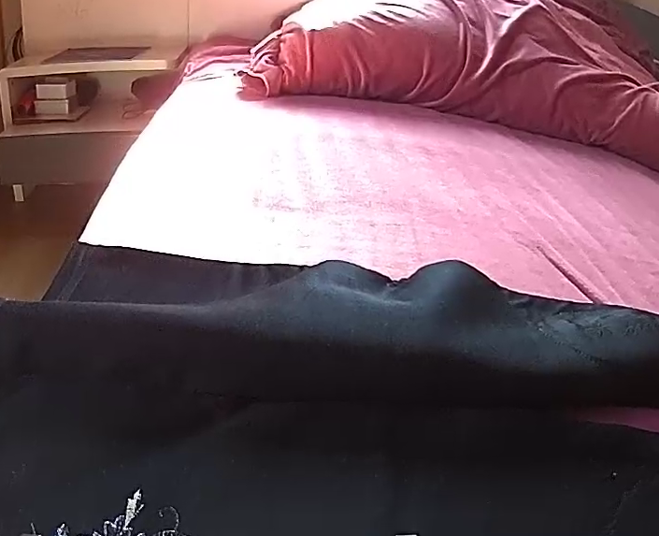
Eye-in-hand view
**What distance is pixel (620, 20) from the camera at?
[A] 1.77 m
[B] 3.06 m
[C] 1.03 m**
A

**What's the range from the camera to pixel (408, 231)?
[A] 1.82 m
[B] 0.35 m
[C] 1.05 m
[D] 0.61 m**
D

**how far past pixel (555, 143) is pixel (64, 209), depth-wise
[A] 0.39 m
[B] 0.55 m**
B

**Checking: how far is pixel (595, 458) from my camera right now?
[A] 0.17 m
[B] 0.34 m
[C] 0.68 m**
B

**What's the straight distance from pixel (620, 20) over to pixel (408, 231)?
[A] 1.78 m
[B] 0.91 m**
A

**Estimate the distance between the camera and pixel (21, 73).
[A] 1.53 m
[B] 8.32 m
[C] 4.73 m
[D] 2.69 m**
A

